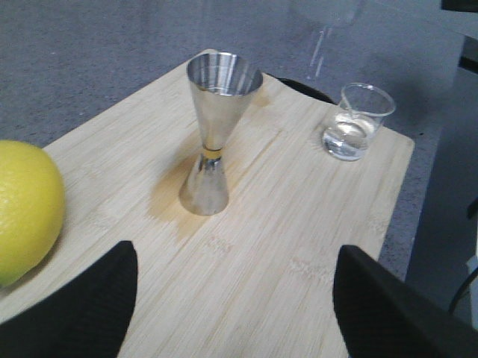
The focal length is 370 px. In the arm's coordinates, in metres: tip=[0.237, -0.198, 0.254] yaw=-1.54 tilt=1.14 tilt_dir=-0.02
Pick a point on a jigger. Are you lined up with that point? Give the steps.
Jigger: pixel (213, 134)
Where the gripper would land if lowered vertically: below the picture
Offset right in the picture ≈ -0.009 m
Offset up in the picture ≈ 0.125 m
Picture right, in the arm's axes = (cos(yaw), sin(yaw)) = (cos(-1.54), sin(-1.54)) = (0.031, -1.000)
Picture up, in the arm's axes = (-sin(yaw), cos(yaw)) = (1.000, 0.031)
Move = offset right * picture right + offset up * picture up = -0.009 * (0.031, -1.000) + 0.125 * (1.000, 0.031) = (0.125, 0.013) m
New position = tip + move = (0.237, -0.198) + (0.125, 0.013) = (0.362, -0.185) m
Length of the move = sqrt(0.125^2 + 0.013^2) = 0.126 m
Lined up (within 0.02 m)? 0.126 >= 0.02, so no
